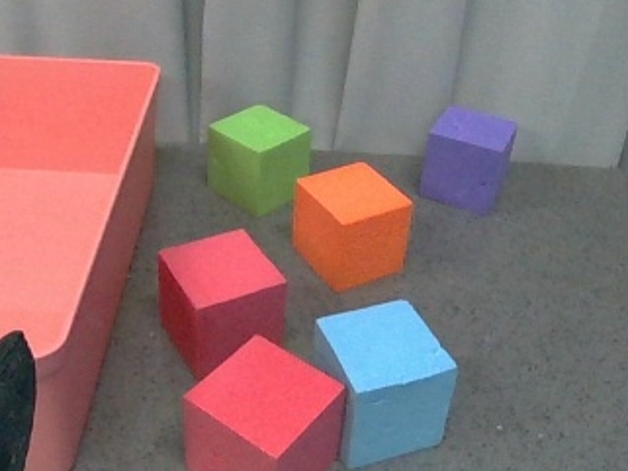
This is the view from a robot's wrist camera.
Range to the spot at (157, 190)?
65.7 cm.

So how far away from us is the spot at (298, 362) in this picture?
41.5 cm.

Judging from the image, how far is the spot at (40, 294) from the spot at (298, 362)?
21.4 cm.

